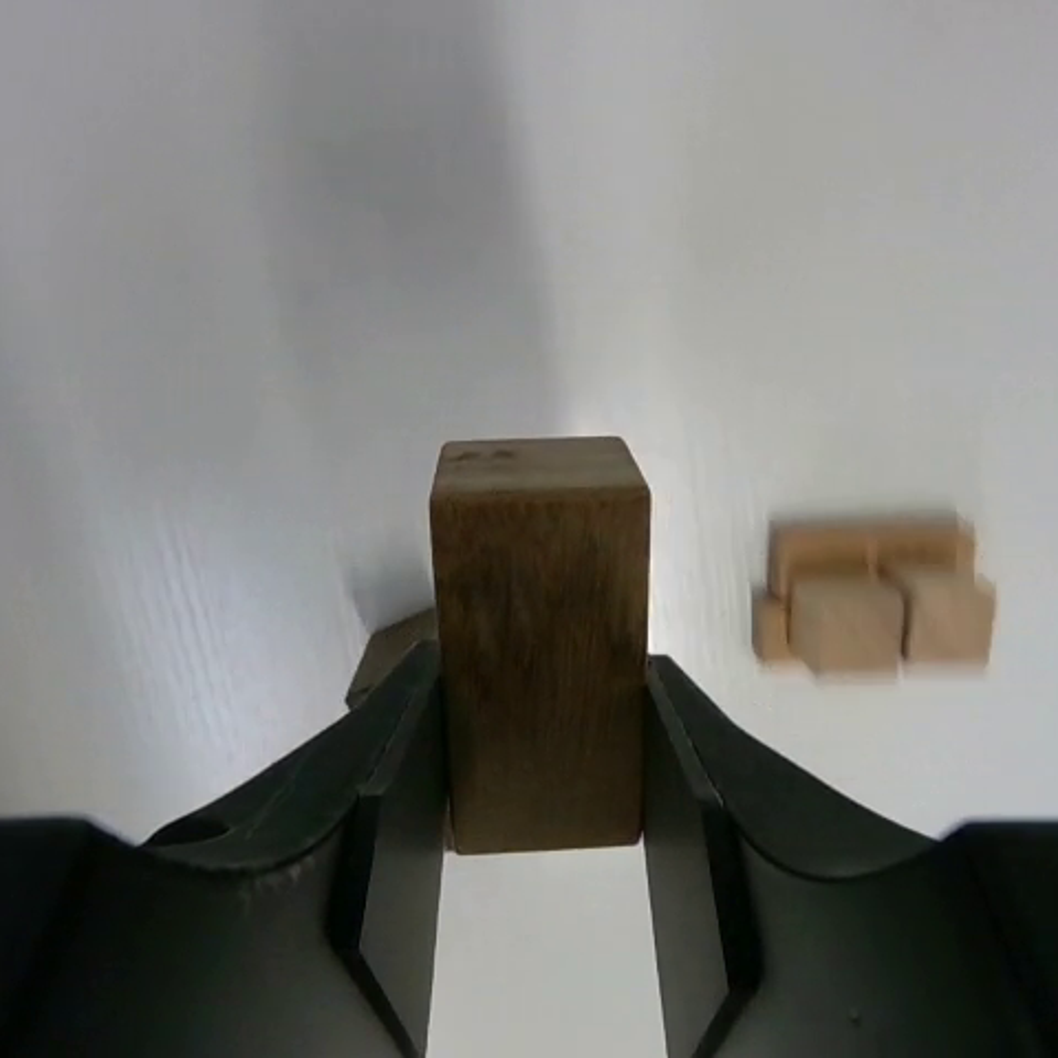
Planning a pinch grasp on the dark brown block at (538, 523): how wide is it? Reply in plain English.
The true width of the dark brown block at (538, 523) is 0.030 meters.

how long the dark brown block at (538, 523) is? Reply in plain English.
The overall length of the dark brown block at (538, 523) works out to 0.064 meters.

